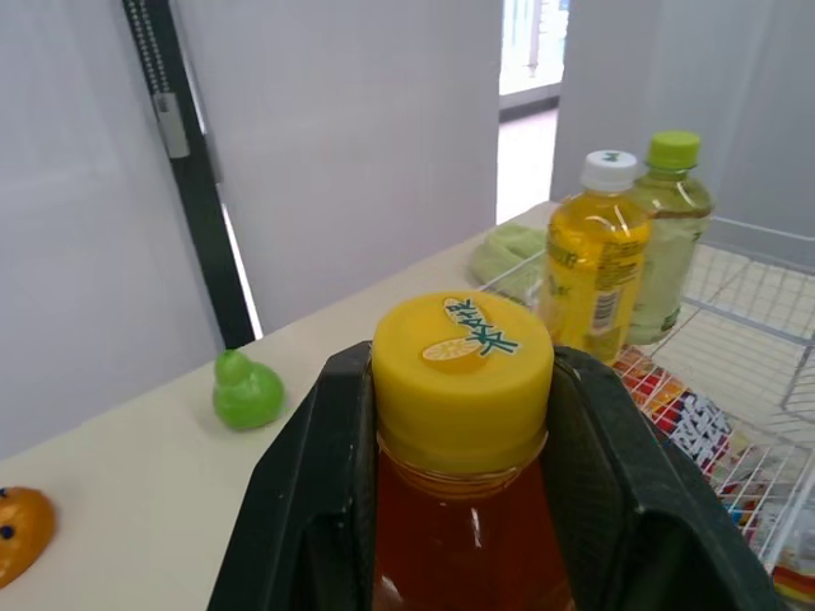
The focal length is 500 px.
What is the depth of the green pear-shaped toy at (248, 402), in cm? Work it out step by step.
True span ≈ 7.4 cm
Opposite edges: (248, 358), (248, 428)
Span in the image = 428 − 358 = 70 px
Depth = focal length × true span / span in the image = 500 × 7.4 / 70 = 52.9 cm
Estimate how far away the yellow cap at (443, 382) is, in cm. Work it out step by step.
True span ≈ 2.8 cm
Opposite edges: (375, 382), (549, 382)
Span in the image = 549 − 375 = 174 px
Depth = focal length × true span / span in the image = 500 × 2.8 / 174 = 8.0 cm
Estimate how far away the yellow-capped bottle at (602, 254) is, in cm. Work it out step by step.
True span ≈ 5.9 cm
Opposite edges: (548, 243), (642, 263)
Span in the image = √((642 − 548)² + (263 − 243)²) = 96 px
Depth = focal length × true span / span in the image = 500 × 5.9 / 96 = 30.7 cm
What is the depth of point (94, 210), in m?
0.62
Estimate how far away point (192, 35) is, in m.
0.63
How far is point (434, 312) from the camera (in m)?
0.10
